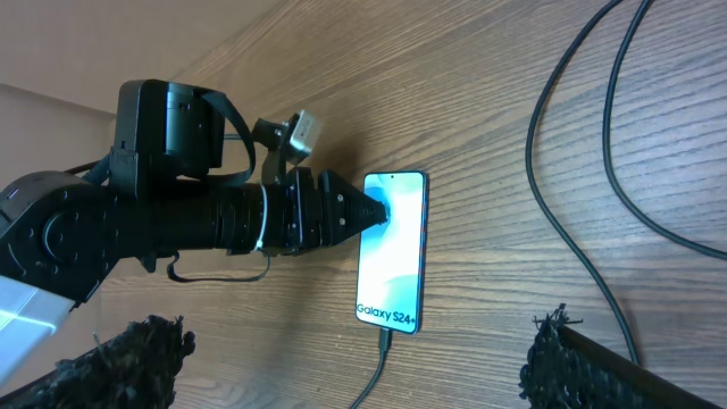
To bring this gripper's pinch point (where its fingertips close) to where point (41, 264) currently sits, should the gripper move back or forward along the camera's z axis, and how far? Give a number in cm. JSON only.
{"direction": "forward", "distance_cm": 10.8}

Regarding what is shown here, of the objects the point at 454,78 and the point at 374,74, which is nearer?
the point at 454,78

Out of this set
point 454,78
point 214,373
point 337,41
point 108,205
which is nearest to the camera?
point 108,205

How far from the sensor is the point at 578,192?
288 mm

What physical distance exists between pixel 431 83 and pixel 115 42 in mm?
553

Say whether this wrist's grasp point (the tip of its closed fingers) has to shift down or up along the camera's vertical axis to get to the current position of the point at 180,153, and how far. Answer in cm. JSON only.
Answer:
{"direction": "up", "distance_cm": 6.9}

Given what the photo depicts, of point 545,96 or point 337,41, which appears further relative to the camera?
point 337,41

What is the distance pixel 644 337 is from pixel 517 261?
0.097 meters

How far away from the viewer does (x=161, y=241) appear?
0.258 metres

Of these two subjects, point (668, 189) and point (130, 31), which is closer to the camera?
point (668, 189)

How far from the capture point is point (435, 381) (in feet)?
1.128

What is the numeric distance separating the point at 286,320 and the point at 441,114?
12.28 inches

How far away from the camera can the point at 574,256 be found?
0.286m

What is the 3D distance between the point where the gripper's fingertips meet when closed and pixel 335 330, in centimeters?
34.4

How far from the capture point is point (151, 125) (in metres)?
0.245

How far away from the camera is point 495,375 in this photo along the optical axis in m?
0.312

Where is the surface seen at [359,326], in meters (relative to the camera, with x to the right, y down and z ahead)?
(-0.001, 0.135, 0.401)

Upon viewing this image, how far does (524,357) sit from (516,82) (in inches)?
9.21

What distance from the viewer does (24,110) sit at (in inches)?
31.03

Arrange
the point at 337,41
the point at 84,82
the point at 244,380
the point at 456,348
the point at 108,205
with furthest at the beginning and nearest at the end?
the point at 84,82, the point at 244,380, the point at 337,41, the point at 456,348, the point at 108,205

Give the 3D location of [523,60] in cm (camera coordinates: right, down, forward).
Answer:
(14.3, -12.5, 32.1)

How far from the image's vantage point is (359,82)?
431 mm

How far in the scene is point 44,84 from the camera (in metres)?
0.725

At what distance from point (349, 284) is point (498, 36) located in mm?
291

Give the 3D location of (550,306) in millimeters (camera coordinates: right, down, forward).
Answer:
(152, 82, 292)

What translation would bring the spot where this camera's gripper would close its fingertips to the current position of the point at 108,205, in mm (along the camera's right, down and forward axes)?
(-152, -33, 127)

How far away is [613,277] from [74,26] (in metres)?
0.770
